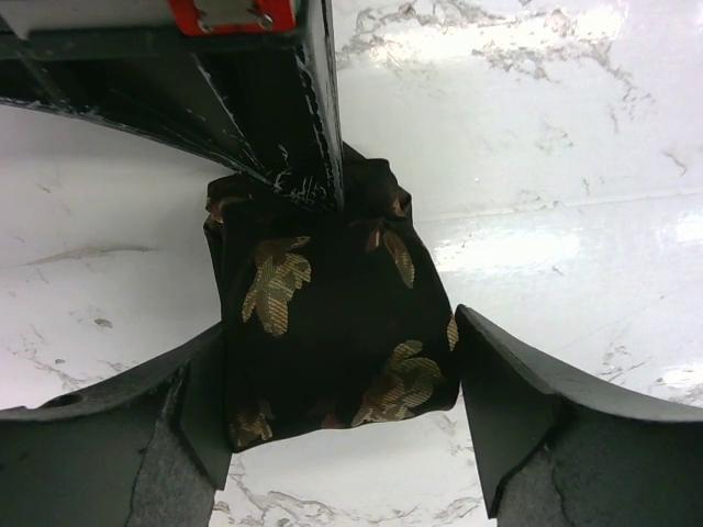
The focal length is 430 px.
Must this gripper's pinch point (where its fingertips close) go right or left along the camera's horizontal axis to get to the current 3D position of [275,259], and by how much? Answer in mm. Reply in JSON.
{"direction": "left", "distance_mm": 22}

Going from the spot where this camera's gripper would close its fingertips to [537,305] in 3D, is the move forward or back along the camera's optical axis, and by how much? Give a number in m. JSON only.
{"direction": "forward", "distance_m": 0.034}

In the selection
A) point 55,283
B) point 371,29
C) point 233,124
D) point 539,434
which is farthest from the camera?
point 55,283

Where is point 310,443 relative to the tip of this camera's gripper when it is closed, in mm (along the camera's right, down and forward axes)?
(-20, 64, 49)

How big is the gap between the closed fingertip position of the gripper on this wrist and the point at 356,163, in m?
0.06

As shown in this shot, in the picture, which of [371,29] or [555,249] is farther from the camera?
[555,249]

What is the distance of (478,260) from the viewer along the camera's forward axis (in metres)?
0.18

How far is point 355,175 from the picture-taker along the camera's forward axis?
5.87 inches

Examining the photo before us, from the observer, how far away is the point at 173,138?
0.12m

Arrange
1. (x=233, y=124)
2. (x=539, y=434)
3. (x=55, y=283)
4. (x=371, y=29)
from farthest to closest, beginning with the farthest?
1. (x=55, y=283)
2. (x=371, y=29)
3. (x=233, y=124)
4. (x=539, y=434)

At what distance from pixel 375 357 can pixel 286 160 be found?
0.210 ft

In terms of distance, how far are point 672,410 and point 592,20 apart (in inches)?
5.71

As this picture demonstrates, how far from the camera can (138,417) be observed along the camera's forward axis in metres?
0.07

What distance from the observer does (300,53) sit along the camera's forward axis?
0.08m

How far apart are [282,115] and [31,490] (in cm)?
9.3

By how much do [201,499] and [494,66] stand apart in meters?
0.16

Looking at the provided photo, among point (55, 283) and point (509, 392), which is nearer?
point (509, 392)

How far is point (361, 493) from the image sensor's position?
207mm

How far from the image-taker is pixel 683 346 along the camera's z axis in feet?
0.63

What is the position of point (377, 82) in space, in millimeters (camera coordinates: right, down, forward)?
(7, -67, 157)

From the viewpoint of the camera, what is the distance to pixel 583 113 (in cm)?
16.2

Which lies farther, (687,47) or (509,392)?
(687,47)

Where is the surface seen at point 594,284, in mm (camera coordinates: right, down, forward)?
(100, 8, 181)

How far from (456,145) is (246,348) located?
107 mm

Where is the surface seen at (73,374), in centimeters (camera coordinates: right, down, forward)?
(-12.4, 4.8, 18.6)

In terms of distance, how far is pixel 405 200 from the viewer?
152 mm

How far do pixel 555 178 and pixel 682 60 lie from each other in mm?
60
